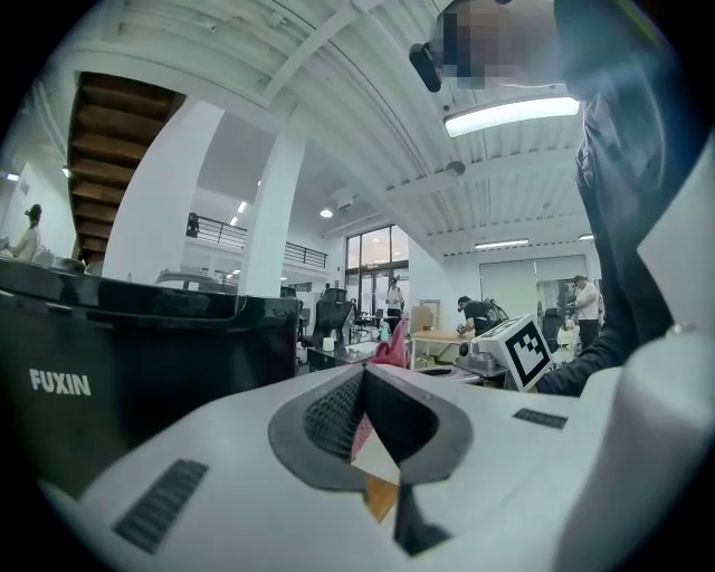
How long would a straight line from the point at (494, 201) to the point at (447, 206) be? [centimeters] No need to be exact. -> 81 cm.
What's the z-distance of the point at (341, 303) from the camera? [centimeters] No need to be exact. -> 205 cm.
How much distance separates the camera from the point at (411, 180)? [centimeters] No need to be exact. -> 209 cm.
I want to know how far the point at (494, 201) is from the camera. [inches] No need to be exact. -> 87 in.
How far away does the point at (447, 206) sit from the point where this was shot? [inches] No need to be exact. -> 101 in.
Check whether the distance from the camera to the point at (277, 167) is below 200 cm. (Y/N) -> Y.
